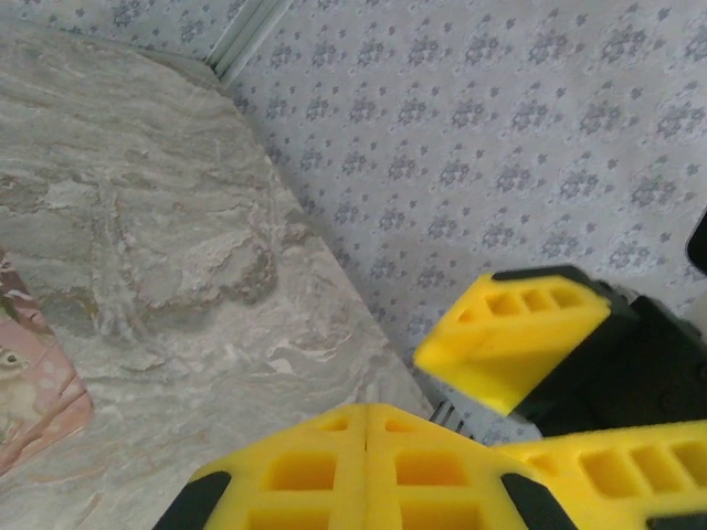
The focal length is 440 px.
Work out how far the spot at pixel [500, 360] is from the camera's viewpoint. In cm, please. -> 14.3 cm.
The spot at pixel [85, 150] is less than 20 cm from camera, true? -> No.
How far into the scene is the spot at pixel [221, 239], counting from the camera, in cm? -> 56.1 cm.
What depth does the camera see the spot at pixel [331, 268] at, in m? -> 0.704 m.
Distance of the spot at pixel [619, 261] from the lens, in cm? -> 58.6 cm.
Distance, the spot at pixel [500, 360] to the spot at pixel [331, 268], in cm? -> 56.9 cm.
